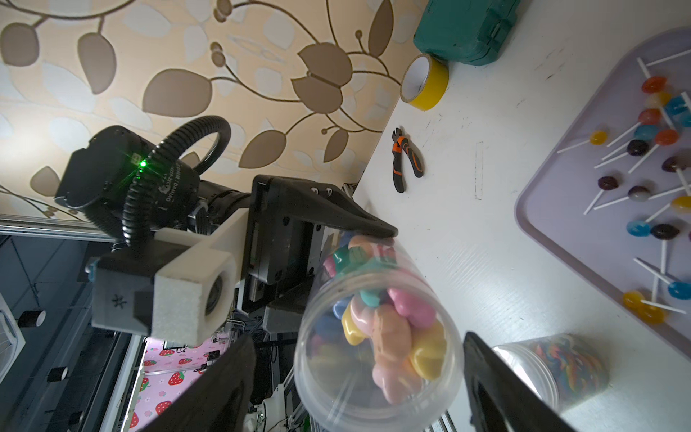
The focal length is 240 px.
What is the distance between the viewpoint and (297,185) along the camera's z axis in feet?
0.545

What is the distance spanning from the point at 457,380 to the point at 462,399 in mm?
354

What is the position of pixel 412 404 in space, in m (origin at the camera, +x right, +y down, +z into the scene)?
(0.024, 0.072, 0.096)

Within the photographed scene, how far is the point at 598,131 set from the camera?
10.09 inches

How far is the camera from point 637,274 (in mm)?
223

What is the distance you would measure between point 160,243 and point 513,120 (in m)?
0.414

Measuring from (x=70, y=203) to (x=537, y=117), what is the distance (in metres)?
0.466

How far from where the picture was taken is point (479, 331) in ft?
1.139

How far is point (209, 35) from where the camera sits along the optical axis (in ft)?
1.613

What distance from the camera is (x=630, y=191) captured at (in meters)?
0.229

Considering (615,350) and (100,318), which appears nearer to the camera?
(100,318)

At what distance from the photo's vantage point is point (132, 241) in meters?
0.119

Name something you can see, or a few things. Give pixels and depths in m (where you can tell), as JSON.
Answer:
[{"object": "lilac tray", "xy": [550, 232], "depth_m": 0.286}, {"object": "clear plastic jar", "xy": [378, 352]}]

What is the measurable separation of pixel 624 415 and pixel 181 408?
0.362 meters

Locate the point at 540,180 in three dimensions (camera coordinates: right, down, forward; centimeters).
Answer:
(23.5, -3.6, 30.0)

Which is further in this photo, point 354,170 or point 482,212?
point 354,170

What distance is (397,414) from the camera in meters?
0.096

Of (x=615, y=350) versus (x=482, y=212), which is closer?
(x=615, y=350)
